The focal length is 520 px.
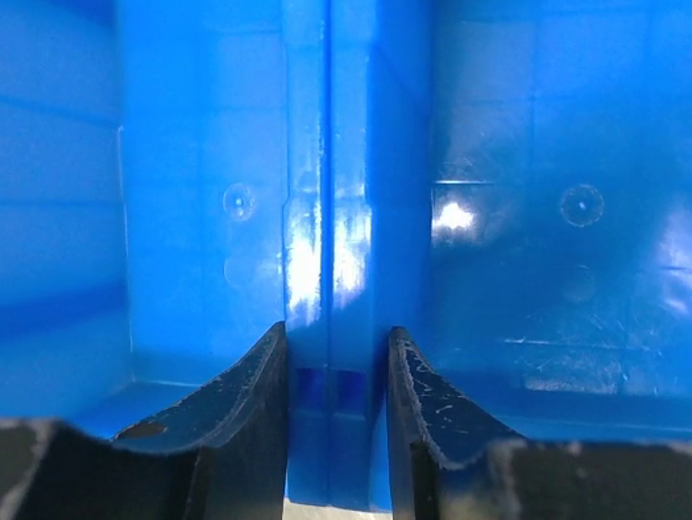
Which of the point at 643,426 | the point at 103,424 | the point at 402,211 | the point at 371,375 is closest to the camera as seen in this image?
the point at 371,375

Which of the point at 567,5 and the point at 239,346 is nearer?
the point at 567,5

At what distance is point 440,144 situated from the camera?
21.0cm

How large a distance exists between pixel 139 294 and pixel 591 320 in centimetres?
20.9

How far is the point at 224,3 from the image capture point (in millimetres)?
235

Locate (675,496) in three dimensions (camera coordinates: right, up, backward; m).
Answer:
(0.020, -0.015, -0.030)

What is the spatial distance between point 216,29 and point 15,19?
7.7cm

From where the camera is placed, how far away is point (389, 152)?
0.15m

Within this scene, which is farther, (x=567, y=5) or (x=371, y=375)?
(x=567, y=5)

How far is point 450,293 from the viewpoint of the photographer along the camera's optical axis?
215mm

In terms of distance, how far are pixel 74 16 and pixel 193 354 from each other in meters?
0.16

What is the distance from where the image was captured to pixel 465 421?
8.0cm

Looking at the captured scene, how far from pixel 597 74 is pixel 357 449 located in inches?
6.45

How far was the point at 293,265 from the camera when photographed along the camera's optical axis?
0.14 m

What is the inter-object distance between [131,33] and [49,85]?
0.05 metres

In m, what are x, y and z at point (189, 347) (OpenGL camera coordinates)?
(-0.077, -0.043, -0.254)

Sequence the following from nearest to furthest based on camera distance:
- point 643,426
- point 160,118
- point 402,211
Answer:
1. point 402,211
2. point 643,426
3. point 160,118

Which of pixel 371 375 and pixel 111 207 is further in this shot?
pixel 111 207

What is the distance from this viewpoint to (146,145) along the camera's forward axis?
25.1 centimetres

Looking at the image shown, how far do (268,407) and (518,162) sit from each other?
0.15 metres

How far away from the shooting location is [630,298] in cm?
19.7

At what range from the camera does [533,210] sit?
20.4 centimetres

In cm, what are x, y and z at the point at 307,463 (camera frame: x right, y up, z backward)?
(-1.0, -5.5, -13.7)
